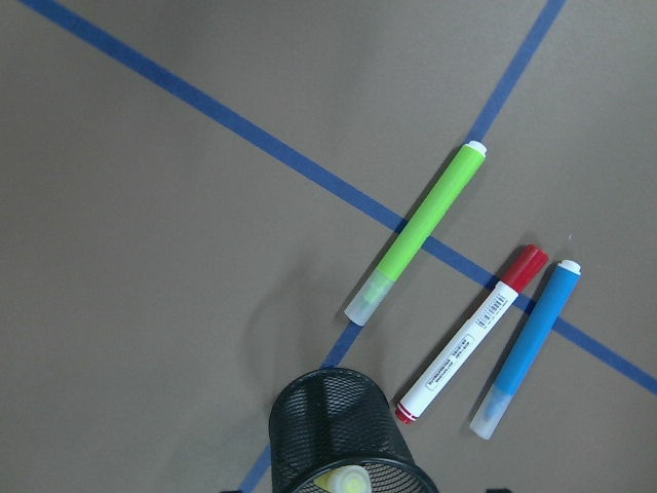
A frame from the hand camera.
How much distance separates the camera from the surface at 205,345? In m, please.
0.30 meters, roughly.

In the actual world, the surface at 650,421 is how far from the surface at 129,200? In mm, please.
roughly 403 millimeters

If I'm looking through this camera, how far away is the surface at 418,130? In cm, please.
Approximately 29 centimeters.

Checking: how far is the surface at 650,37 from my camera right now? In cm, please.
Roughly 30 centimeters from the viewpoint.

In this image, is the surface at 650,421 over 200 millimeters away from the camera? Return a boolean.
True

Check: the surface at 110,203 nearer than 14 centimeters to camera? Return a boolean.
False

